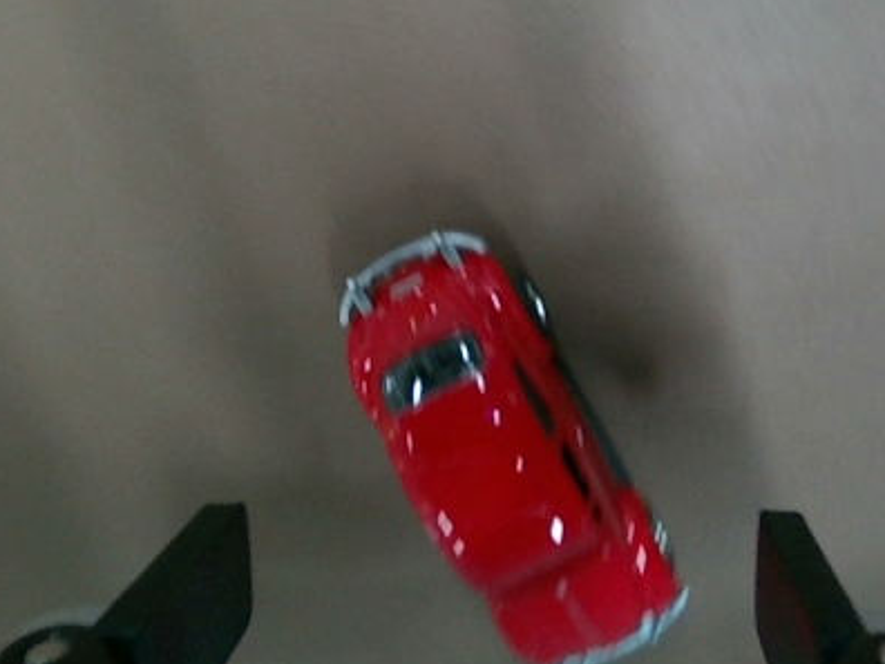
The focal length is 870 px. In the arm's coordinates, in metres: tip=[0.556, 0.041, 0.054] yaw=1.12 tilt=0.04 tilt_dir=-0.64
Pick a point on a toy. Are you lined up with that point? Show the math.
Toy: at (515, 481)
Going straight down, the gripper lands at: (515, 501)
Gap right in the image ~ 0.000 m
Gap up in the image ~ 0.003 m
Image right, in the arm's axes = (cos(yaw), sin(yaw)) = (cos(1.12), sin(1.12)) = (0.436, 0.900)
Image up, in the arm's axes = (-sin(yaw), cos(yaw)) = (-0.900, 0.436)
Move = gap right * image right + gap up * image up = 0.000 * (0.436, 0.900) + 0.003 * (-0.900, 0.436) = (-0.003, 0.001) m
Goal = tip + move = (0.556, 0.041) + (-0.003, 0.001) = (0.553, 0.042) m
Length of the move = sqrt((-0.003)**2 + 0.001**2) = 0.003 m
Lined up (within 0.02 m)? 0.003 < 0.02, so yes
